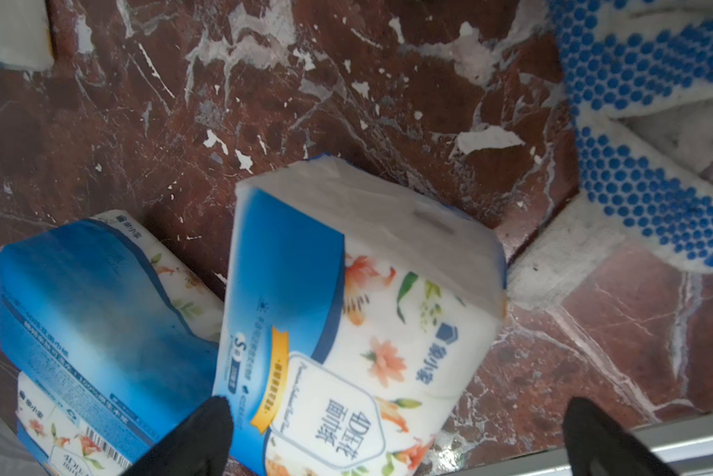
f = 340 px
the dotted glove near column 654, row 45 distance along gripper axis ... 4.9 cm
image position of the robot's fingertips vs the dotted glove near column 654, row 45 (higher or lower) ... Lower
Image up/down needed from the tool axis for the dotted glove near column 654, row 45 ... Up
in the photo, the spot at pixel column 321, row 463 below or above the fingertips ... Below
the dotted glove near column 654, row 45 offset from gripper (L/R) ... Right by 7.6 cm
